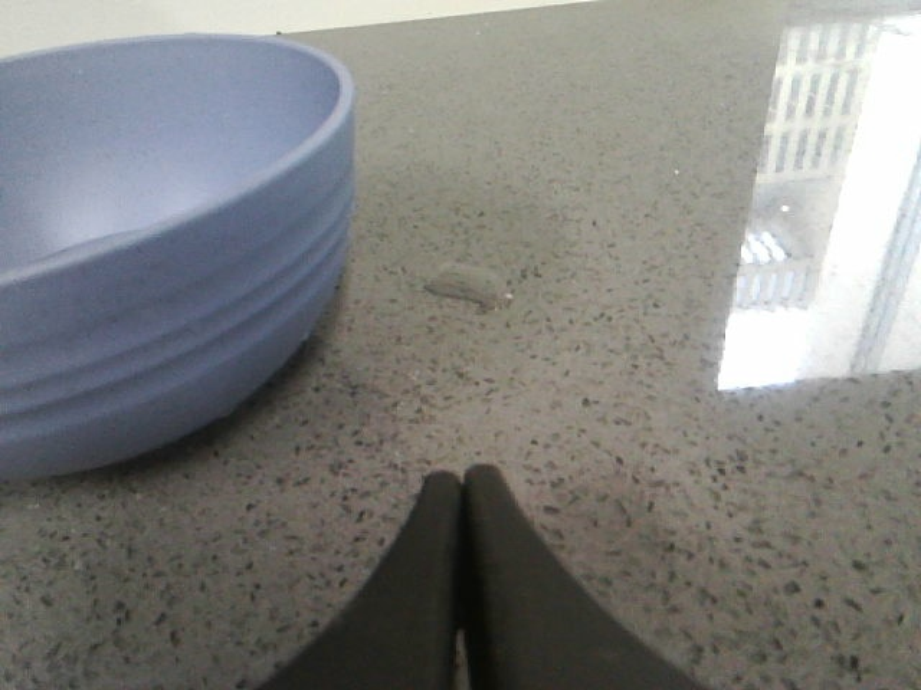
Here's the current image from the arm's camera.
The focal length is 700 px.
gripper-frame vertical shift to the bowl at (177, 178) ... Up: 3.8 cm.
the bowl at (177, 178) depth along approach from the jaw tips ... 12.5 cm.
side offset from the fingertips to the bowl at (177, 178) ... Left: 8.8 cm.
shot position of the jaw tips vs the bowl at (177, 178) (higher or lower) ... Lower.
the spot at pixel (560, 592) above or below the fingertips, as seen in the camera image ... Below.
